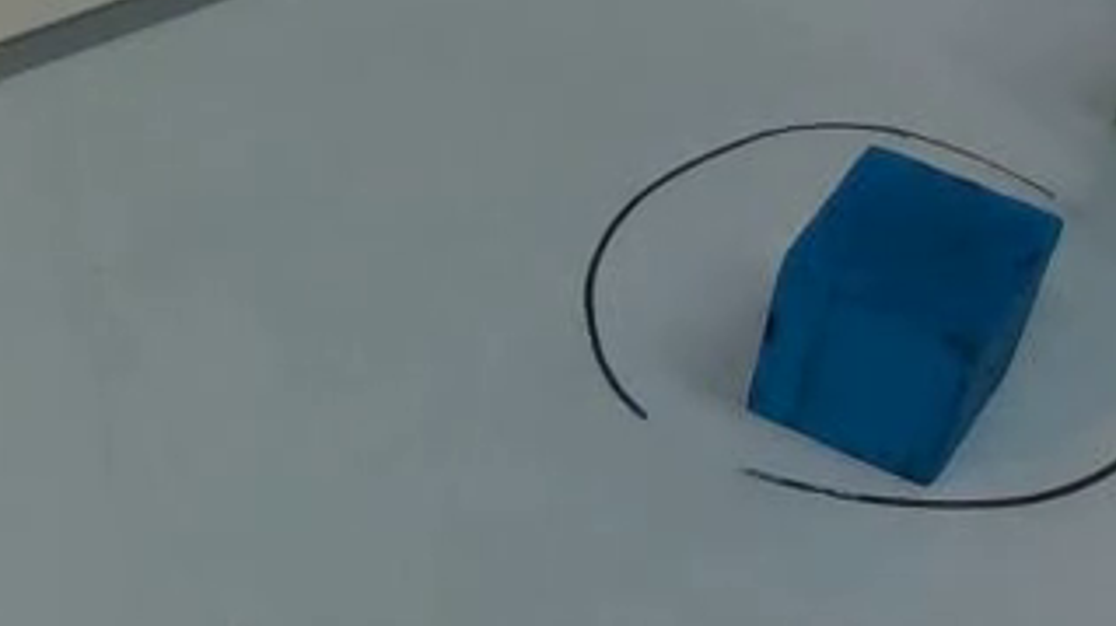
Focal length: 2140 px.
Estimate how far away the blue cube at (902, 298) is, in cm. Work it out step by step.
Real size ≈ 6.7 cm
Endpoints: (842, 449), (951, 176)
Size in the image = √((951 − 842)² + (449 − 176)²) = 294 px
Depth = focal length × real size ÷ size in the image = 2140 × 6.7 ÷ 294 = 48.8 cm
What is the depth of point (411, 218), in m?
0.58
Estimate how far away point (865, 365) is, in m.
0.50
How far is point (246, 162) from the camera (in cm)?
59.8
